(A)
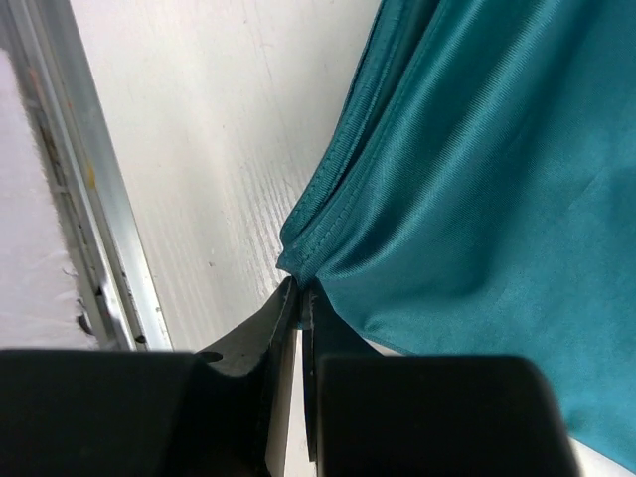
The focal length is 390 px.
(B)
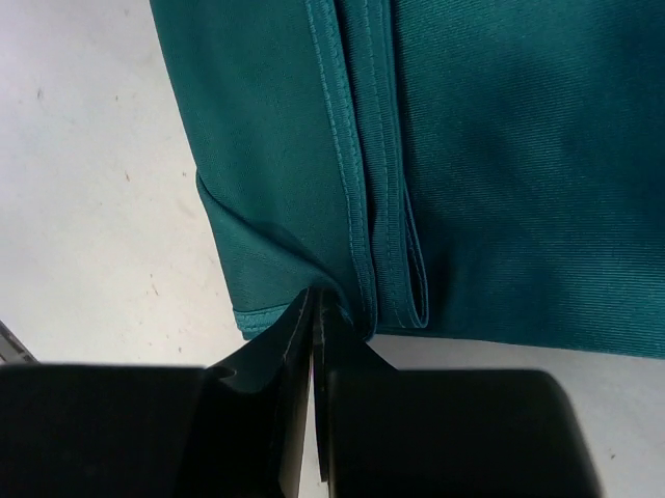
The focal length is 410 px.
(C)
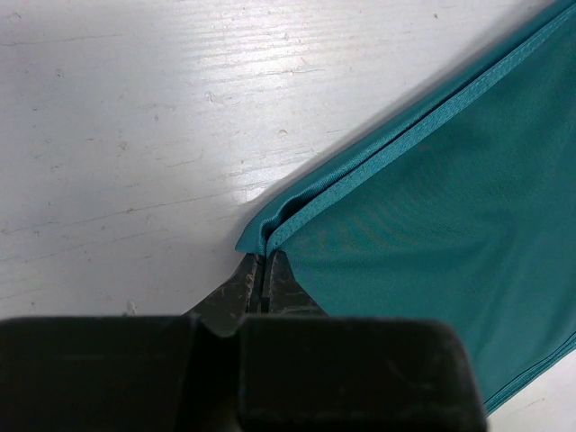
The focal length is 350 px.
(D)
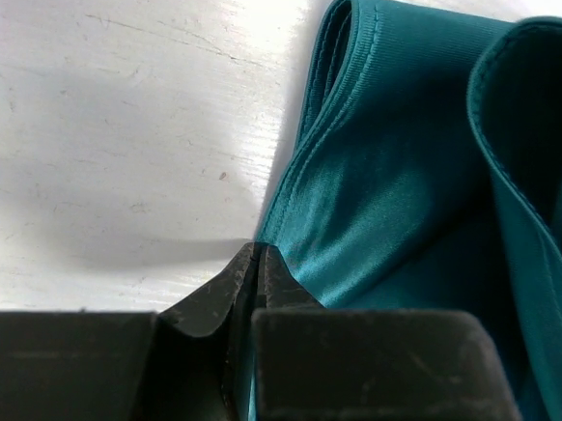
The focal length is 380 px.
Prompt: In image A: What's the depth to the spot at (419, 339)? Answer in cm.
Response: ~17.9 cm

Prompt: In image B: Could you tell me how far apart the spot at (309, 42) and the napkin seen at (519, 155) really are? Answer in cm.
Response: ~7.0 cm

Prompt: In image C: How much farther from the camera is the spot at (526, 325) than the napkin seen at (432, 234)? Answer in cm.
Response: ~6.2 cm

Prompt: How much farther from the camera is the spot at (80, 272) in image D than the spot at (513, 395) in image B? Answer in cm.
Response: 11.0 cm

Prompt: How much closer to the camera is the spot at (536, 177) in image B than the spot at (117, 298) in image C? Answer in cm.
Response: 2.9 cm

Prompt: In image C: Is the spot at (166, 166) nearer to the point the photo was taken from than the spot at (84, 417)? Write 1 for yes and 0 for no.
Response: 0

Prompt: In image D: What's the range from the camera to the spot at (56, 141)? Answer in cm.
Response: ~11.7 cm

